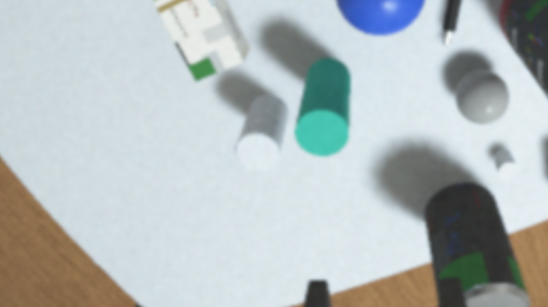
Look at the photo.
Depth of the box at pixel column 199, row 17 from the viewer? Answer in a sentence.
The distance between the lens and the box at pixel column 199, row 17 is 311 mm.
Compute the depth of the cylinder at pixel column 324, row 109 in camera coordinates. Answer in a sentence.
Looking through the camera, the cylinder at pixel column 324, row 109 is about 278 mm away.
Note to self: check how much farther the surface at column 77, row 210 is from the camera than the plug at pixel column 451, row 11. Answer in a sentence.
The camera's distance to the surface at column 77, row 210 is greater than its distance to the plug at pixel column 451, row 11 by 171 mm.
Say the depth of the surface at column 278, row 73. Answer in a sentence.
Relative to the camera, the surface at column 278, row 73 sits at a depth of 354 mm.
Which of the surface at column 37, row 147 and the surface at column 515, row 77 is at the front, depth-wise? Answer in a sentence.
Comparing the surface at column 37, row 147 and the surface at column 515, row 77, the smaller distance from the camera belongs to the surface at column 515, row 77.
What distance separates the surface at column 66, row 132 from the camera? Answer in a sentence.
The surface at column 66, row 132 sits 415 mm from the camera.
Between the box at pixel column 199, row 17 and the plug at pixel column 451, row 11, what's the distance? Answer in a sentence.
The direct distance between the box at pixel column 199, row 17 and the plug at pixel column 451, row 11 works out to 168 mm.
